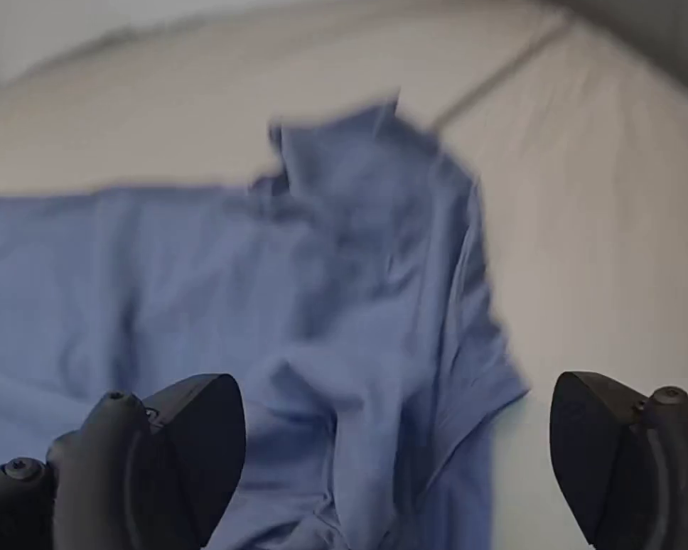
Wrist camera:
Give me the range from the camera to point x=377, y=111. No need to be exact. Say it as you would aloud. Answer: thirty-seven centimetres
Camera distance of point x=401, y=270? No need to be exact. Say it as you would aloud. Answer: twenty-six centimetres
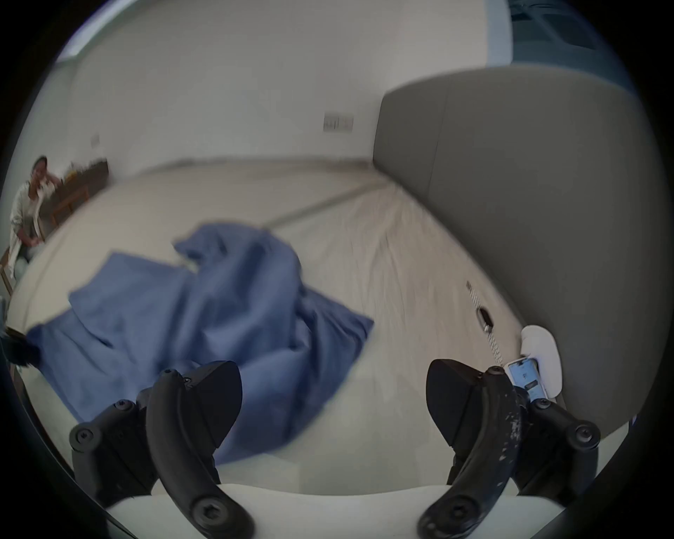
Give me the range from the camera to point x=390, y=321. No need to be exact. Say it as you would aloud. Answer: twenty-five centimetres
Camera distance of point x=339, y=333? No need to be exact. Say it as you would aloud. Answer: twenty-one centimetres
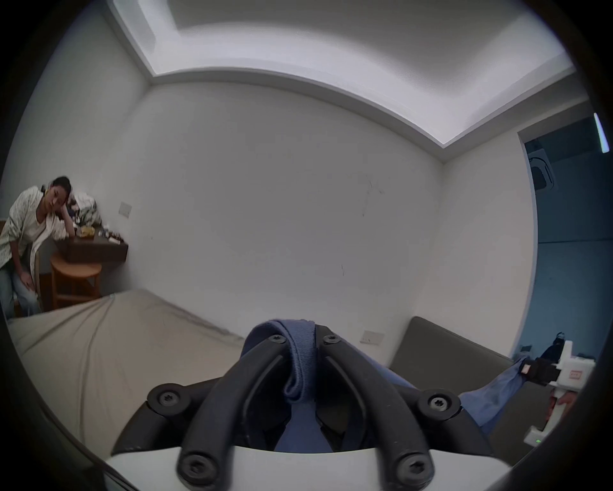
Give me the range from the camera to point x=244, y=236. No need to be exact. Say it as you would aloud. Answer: one hundred nine centimetres
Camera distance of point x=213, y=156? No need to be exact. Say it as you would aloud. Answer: one hundred eight centimetres
